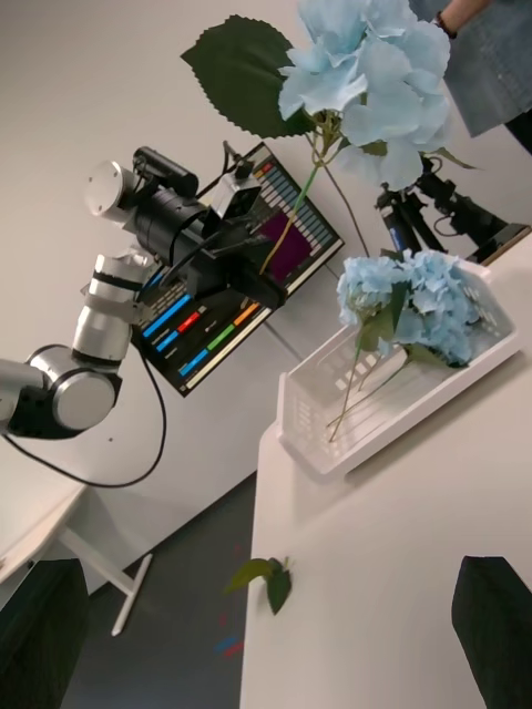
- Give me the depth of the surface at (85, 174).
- 226.8 centimeters.
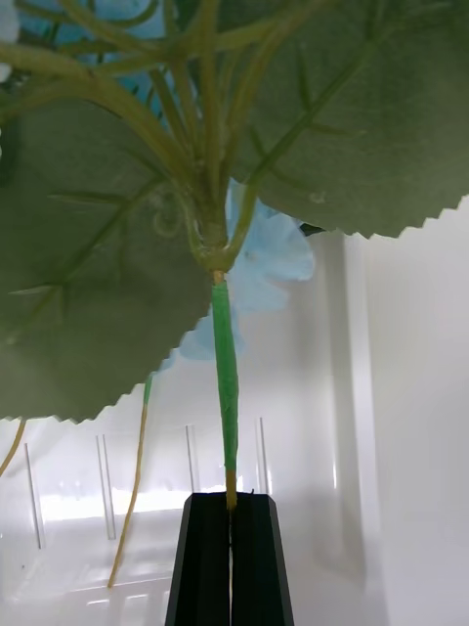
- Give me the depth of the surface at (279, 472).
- 27.1 centimeters.
